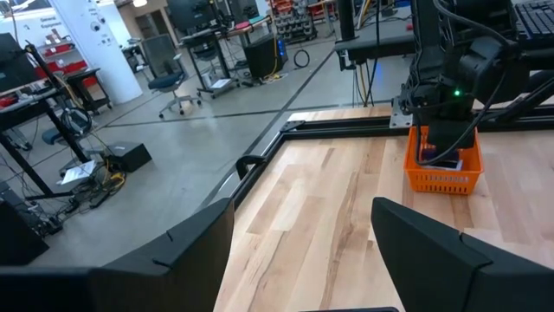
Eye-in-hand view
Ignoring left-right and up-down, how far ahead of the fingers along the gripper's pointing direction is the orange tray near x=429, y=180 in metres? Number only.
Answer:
0.330
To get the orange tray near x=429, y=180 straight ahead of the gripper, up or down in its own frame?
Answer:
down
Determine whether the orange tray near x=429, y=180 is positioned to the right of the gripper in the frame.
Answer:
Yep
